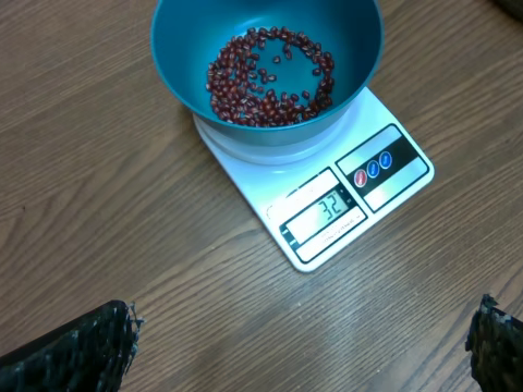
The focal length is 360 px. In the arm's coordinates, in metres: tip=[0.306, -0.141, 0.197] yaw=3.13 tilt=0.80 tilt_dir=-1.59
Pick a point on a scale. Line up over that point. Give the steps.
Scale: at (321, 185)
Spot straight below the gripper: (301, 323)
Offset right in the picture ≈ 0.016 m
Offset up in the picture ≈ 0.111 m
Picture right, in the arm's axes = (cos(yaw), sin(yaw)) = (cos(3.13), sin(3.13)) = (-1.000, 0.012)
Picture up, in the arm's axes = (-sin(yaw), cos(yaw)) = (-0.012, -1.000)
Move = offset right × picture right + offset up × picture up = 0.016 × (-1.000, 0.012) + 0.111 × (-0.012, -1.000) = (-0.017, -0.111) m
New position = tip + move = (0.306, -0.141) + (-0.017, -0.111) = (0.289, -0.252) m
Length of the move = √((-0.017)² + (-0.111)²) = 0.112 m
Lined up to begin with (within 0.02 m)? 0.112 ≥ 0.02, so no
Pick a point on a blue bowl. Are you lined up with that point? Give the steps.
Blue bowl: at (196, 26)
Spot straight below the gripper: (301, 323)
Offset right in the picture ≈ -0.092 m
Offset up in the picture ≈ 0.231 m
Picture right, in the arm's axes = (cos(yaw), sin(yaw)) = (cos(3.13), sin(3.13)) = (-1.000, 0.012)
Picture up, in the arm's axes = (-sin(yaw), cos(yaw)) = (-0.012, -1.000)
Move = offset right × picture right + offset up × picture up = -0.092 × (-1.000, 0.012) + 0.231 × (-0.012, -1.000) = (0.089, -0.232) m
New position = tip + move = (0.306, -0.141) + (0.089, -0.232) = (0.395, -0.373) m
Length of the move = √(0.089² + (-0.232)²) = 0.248 m
Lined up (within 0.02 m)? 0.248 ≥ 0.02, so no
